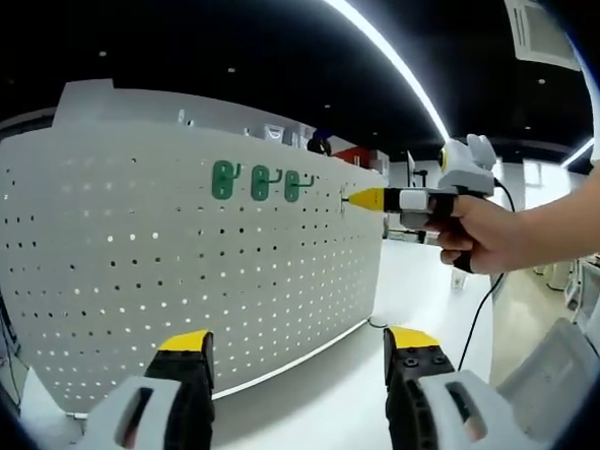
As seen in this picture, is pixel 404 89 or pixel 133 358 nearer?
pixel 133 358

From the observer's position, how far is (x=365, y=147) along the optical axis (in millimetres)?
4746

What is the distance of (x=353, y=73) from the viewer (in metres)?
2.27

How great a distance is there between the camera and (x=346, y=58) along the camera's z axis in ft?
6.49

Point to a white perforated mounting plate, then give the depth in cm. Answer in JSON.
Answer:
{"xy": [172, 268], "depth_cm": 19.8}

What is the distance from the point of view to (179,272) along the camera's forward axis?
203 millimetres

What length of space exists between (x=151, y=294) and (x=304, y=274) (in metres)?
0.22

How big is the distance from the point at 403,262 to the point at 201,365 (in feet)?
4.04

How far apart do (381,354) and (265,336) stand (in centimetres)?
25.3

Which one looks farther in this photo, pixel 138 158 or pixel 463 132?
pixel 463 132

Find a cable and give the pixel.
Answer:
(477, 312)

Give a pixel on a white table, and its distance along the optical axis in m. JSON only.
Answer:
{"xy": [425, 288], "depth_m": 0.709}

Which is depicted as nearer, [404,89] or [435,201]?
[435,201]

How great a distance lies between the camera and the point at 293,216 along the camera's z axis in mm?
307

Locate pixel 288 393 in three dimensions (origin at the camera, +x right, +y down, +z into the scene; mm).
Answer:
(-17, 268, 265)

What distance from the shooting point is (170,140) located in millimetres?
183

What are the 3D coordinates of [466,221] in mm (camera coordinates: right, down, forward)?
(179, -5, 180)

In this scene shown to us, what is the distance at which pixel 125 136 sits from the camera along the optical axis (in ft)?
0.48

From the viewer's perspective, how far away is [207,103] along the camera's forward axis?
95.70 inches
